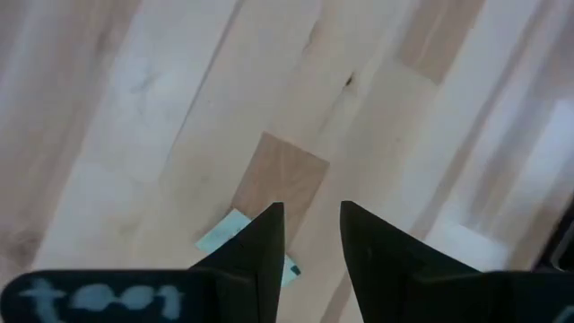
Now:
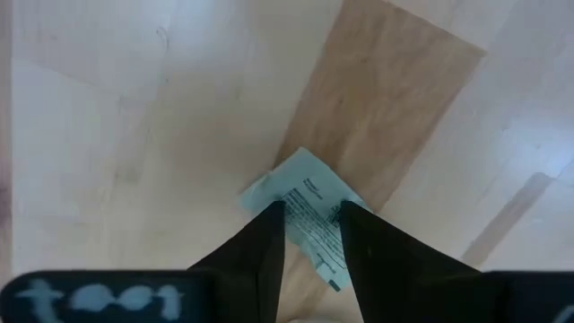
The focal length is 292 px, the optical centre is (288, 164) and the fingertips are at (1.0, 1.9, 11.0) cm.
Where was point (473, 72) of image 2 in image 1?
[325, 172]
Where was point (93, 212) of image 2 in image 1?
[102, 257]
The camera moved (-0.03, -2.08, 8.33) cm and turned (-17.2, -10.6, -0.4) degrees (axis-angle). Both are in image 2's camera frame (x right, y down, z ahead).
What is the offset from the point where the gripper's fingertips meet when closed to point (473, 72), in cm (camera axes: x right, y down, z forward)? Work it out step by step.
Match in image 1: (325, 172)
Lens distortion: small
Corrected for the turn = (325, 172) rotated by (17.2, 10.6, 0.4) degrees = (385, 81)
Shift in x = 385 - 473 = -88 px
Pixels from centre = 385 - 288 = 97 px
Depth = (focal length * move right - pixels from centre * move ahead) / shift = (292 * (-0.03) - 97 * 8.33) / (-88) = (-8.76 - 808.01) / (-88) = -816.77 / (-88) = 9.3 cm
Right of the camera = (x - centre x) * depth / focal length = (473 - 288) * 9.3 / 292 = 5.9 cm
Down from the camera = (y - centre y) * depth / focal length = (72 - 164) * 9.3 / 292 = -2.9 cm
From the fingertips = (right, down, depth) - fingertips = (5.9, -2.9, 9.3) - (1.0, 1.9, 11.0) = (4.9, -4.8, -1.7) cm
If I closed now, would that point be between the fingertips? no
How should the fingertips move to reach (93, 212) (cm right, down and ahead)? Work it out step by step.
Match in image 1: (102, 257)
Lens distortion: small
Corrected for the turn = (102, 257) rotated by (17.2, 10.6, 0.4) degrees = (177, 161)
Shift in x = 177 - 93 = 84 px
Pixels from centre = 177 - 288 = -111 px
Depth = (focal length * move right - pixels from centre * move ahead) / shift = (292 * (-0.03) - (-111) * 8.33) / 84 = (-8.76 - (-924.63)) / 84 = 915.87 / 84 = 10.9 cm
Right of the camera = (x - centre x) * depth / focal length = (93 - 288) * 10.9 / 292 = -7.3 cm
Down from the camera = (y - centre y) * depth / focal length = (212 - 164) * 10.9 / 292 = 1.8 cm
From the fingertips = (right, down, depth) - fingertips = (-7.3, 1.8, 10.9) - (1.0, 1.9, 11.0) = (-8.3, -0.1, -0.1) cm
If I closed now, would that point be between the fingertips? no
